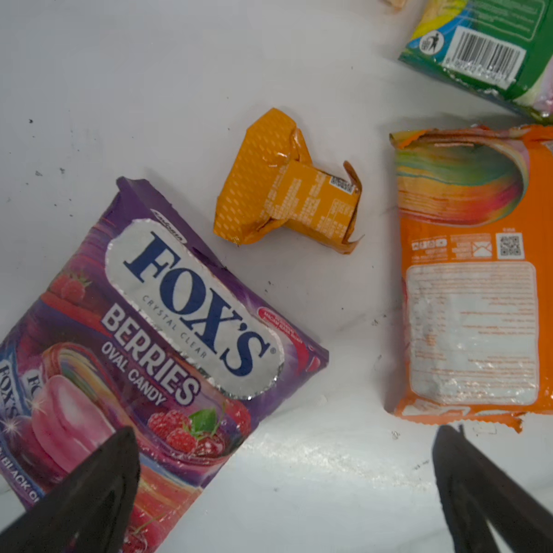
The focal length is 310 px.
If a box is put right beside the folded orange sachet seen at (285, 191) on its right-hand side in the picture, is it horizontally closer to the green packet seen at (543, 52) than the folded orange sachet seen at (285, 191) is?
yes
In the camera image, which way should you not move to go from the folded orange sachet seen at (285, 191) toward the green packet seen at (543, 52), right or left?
left
